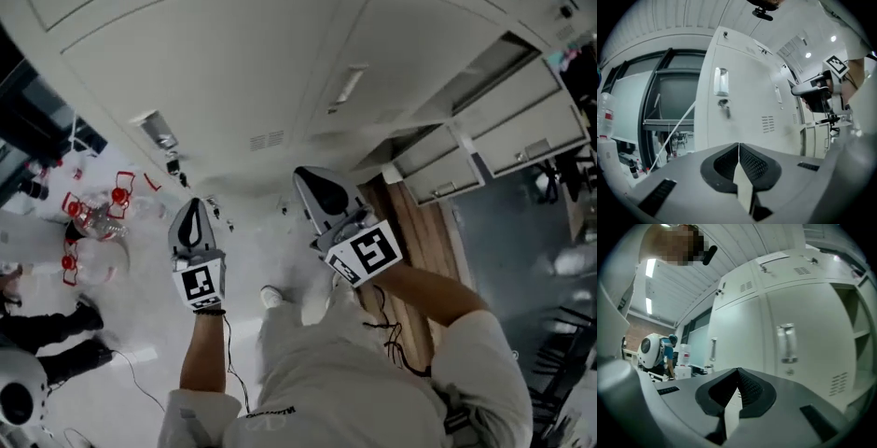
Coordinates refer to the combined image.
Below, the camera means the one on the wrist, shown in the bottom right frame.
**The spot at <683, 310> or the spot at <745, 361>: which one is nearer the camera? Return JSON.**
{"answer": "spot at <745, 361>"}

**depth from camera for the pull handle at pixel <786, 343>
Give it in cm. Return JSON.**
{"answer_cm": 15.1}

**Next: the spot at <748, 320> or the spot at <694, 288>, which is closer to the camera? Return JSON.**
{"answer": "spot at <748, 320>"}

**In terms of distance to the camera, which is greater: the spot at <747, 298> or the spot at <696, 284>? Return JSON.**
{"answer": "spot at <696, 284>"}

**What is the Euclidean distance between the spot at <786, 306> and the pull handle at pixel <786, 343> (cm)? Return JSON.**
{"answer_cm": 11.4}

